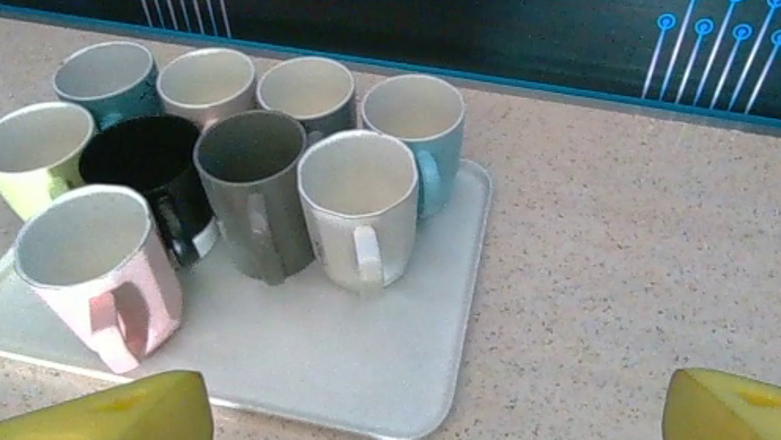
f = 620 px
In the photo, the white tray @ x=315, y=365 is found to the left of the gripper.
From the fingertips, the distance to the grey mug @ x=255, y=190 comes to 34 centimetres.
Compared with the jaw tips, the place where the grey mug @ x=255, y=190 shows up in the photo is higher.
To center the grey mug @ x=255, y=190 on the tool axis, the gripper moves 12 centimetres left and 12 centimetres down.
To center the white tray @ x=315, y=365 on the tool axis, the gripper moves 8 centimetres left and 25 centimetres down.
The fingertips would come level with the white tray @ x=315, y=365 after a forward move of 27 centimetres.
